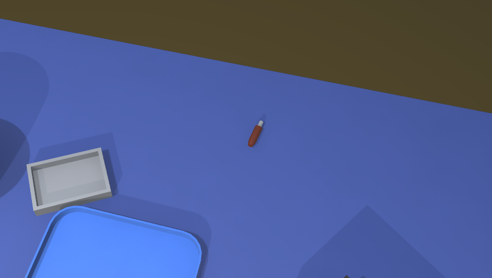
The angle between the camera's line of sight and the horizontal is 59°.
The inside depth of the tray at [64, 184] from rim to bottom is 1.1 centimeters.
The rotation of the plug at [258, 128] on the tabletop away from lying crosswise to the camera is 68°.
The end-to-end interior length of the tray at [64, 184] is 8.1 centimeters.
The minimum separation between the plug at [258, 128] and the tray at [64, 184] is 18.3 centimeters.
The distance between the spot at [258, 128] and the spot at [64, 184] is 25.6 centimeters.
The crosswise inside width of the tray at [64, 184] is 5.5 centimeters.
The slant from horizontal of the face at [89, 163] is 0°.
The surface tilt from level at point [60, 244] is 0°.
